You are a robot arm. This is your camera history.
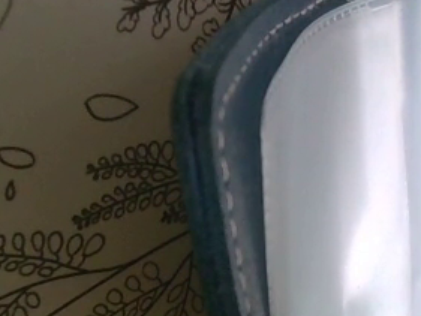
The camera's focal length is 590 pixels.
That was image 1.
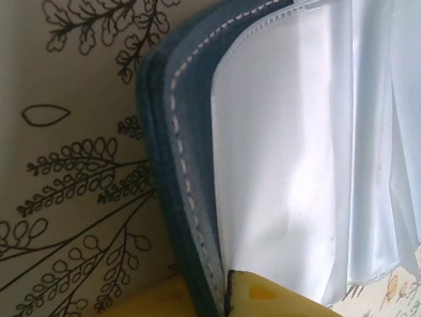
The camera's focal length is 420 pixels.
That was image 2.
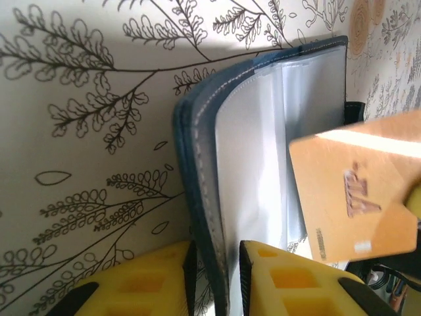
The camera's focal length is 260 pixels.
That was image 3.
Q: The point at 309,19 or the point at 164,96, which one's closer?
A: Looks like the point at 164,96.
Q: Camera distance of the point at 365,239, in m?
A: Somewhere near 0.135 metres.
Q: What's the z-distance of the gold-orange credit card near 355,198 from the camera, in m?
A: 0.123 metres from the camera.
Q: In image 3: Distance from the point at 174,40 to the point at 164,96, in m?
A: Straight line: 0.016 metres.
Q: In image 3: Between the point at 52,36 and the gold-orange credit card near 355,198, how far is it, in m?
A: approx 0.132 metres
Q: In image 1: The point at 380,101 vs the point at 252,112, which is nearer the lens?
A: The point at 252,112 is nearer the lens.
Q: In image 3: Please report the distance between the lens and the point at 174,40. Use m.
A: That's 0.073 metres.
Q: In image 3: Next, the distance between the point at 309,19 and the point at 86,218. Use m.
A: It's about 0.129 metres.
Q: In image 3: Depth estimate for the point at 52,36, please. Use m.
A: Roughly 0.052 metres from the viewpoint.
